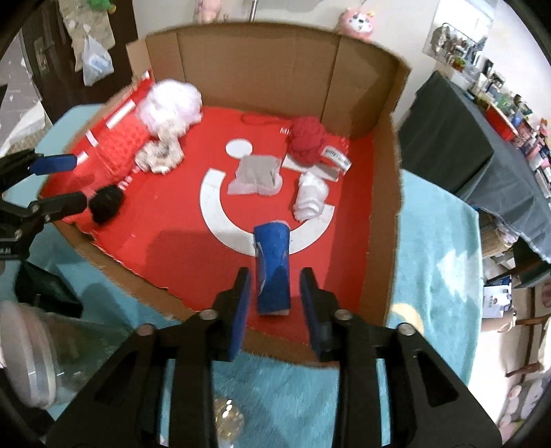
Is the distance from the camera to the blue roll at pixel 273,267 smaller than the distance from the camera to the spot at 241,68? Answer yes or no.
yes

Is the spot at 257,87 out past 5.7 inches from the camera? Answer yes or no.
yes

Tell me the distance between the spot at 143,238 and the blue roll at pixel 273,267. Answer in inches. Leave out the unit.
5.0

For the log: distance between the spot at 241,68 and the spot at 392,233, in inches? Leave out the unit.
9.8

the depth at the spot at 392,233, in inches? Leave out the unit.
4.8

